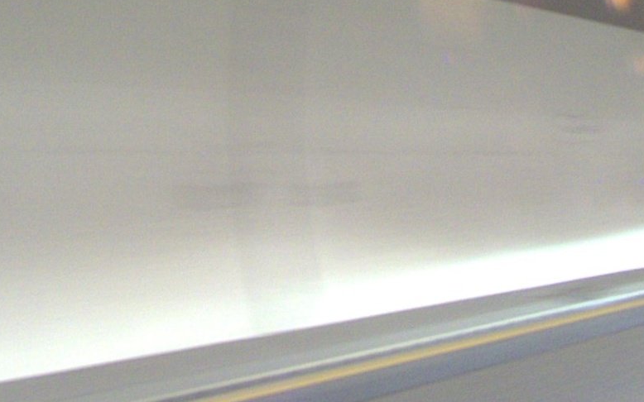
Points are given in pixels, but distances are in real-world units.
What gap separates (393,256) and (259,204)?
60.8 inches

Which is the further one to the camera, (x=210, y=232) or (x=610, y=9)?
(x=610, y=9)

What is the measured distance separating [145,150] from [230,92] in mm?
888

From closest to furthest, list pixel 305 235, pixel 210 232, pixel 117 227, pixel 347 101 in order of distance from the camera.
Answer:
pixel 117 227
pixel 210 232
pixel 305 235
pixel 347 101

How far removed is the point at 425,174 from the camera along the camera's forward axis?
803 centimetres

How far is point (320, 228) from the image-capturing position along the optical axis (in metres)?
7.03

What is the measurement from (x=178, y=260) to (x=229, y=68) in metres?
1.54

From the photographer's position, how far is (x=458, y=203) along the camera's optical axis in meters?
8.34

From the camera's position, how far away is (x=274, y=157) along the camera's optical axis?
6.81 meters

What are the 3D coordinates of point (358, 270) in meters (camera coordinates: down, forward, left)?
(0.57, 7.21, -0.31)

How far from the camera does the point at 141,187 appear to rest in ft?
19.5

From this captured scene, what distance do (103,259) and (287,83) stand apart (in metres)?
2.17

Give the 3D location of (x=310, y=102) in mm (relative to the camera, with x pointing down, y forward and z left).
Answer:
(-827, 7071, 100)

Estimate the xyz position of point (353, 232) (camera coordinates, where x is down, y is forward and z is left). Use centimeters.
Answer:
(26, 727, -27)

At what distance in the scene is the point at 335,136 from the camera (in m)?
7.26

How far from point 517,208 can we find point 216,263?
4023 millimetres

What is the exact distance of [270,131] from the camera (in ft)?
22.3

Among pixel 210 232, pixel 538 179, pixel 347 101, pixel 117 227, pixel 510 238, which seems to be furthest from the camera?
pixel 538 179

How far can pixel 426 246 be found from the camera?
788 cm

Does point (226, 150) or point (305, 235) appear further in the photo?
point (305, 235)

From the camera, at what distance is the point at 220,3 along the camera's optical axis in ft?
20.7

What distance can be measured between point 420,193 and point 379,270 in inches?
39.8

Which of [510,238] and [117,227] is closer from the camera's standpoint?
[117,227]
